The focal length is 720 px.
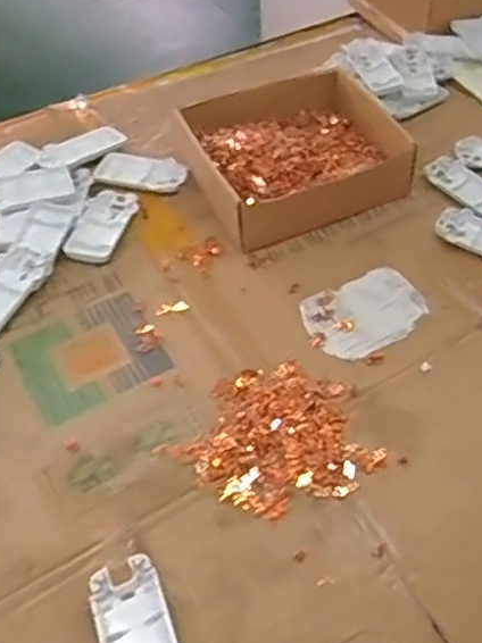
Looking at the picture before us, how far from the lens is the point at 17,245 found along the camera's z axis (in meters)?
0.719

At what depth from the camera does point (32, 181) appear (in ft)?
2.539

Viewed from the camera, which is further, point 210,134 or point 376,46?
point 376,46

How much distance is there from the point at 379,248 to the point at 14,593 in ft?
1.395

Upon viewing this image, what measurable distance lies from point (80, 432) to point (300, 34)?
2.165ft

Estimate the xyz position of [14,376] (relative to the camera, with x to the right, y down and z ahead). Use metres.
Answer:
(-0.186, 0.043, 0.650)

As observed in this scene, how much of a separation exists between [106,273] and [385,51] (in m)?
0.459

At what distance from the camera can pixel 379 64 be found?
862 mm

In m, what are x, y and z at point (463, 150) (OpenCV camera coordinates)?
(0.256, -0.197, 0.788)

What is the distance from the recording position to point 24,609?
1.789 ft

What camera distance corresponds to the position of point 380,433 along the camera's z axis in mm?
595

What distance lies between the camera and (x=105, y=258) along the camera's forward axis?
0.718 m

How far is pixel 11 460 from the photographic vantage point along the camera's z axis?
1.973ft

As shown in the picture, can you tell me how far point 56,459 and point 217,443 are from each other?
4.85 inches

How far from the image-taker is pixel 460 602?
52.0 cm

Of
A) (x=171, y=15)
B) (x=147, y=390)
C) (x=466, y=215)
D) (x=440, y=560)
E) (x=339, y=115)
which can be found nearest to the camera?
(x=440, y=560)

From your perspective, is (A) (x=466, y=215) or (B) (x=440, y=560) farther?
(A) (x=466, y=215)

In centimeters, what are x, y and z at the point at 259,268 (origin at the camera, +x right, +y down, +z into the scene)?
(2.0, -5.4, 71.6)

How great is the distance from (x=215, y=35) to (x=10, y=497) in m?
2.086

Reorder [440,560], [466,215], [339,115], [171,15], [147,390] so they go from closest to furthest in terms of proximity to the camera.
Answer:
1. [440,560]
2. [147,390]
3. [466,215]
4. [339,115]
5. [171,15]

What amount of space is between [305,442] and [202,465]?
8.2 cm

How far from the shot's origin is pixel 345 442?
59.4 centimetres

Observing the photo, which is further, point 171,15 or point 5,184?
point 171,15
